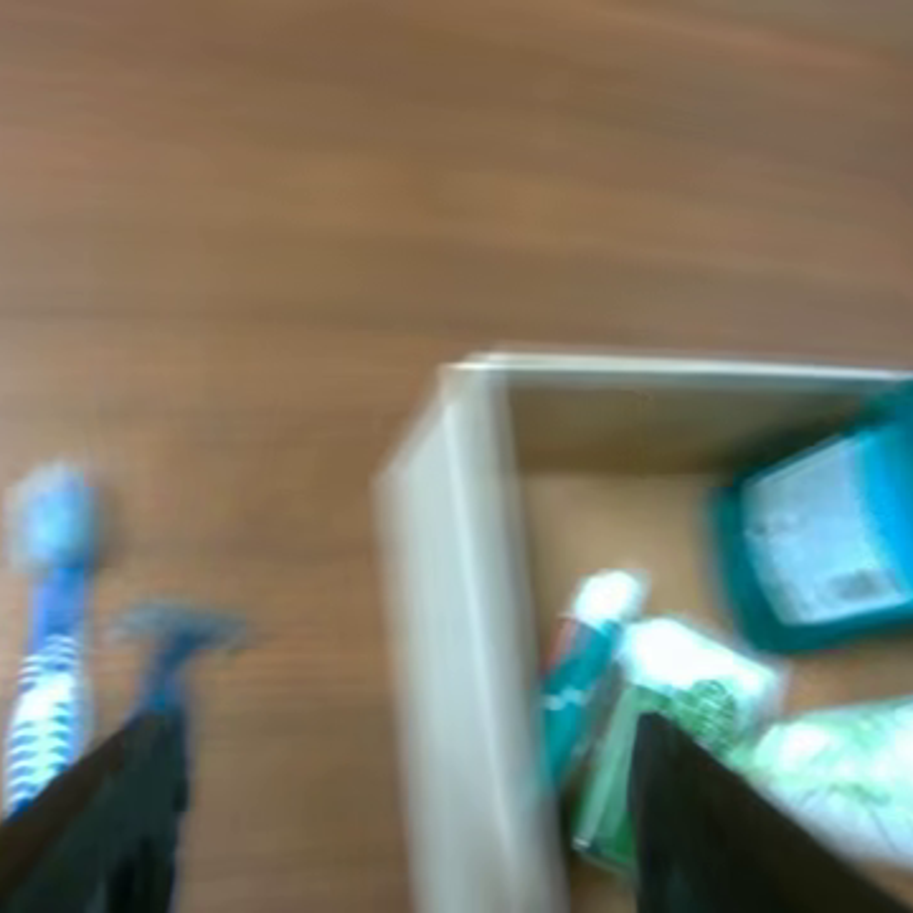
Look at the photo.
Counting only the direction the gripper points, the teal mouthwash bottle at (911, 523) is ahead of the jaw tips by 15 cm.
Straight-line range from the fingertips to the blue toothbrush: 24 cm.
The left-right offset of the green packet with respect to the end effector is 11 cm right.
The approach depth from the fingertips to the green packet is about 17 cm.
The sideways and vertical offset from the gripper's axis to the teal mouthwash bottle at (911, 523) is 16 cm right and 6 cm down.
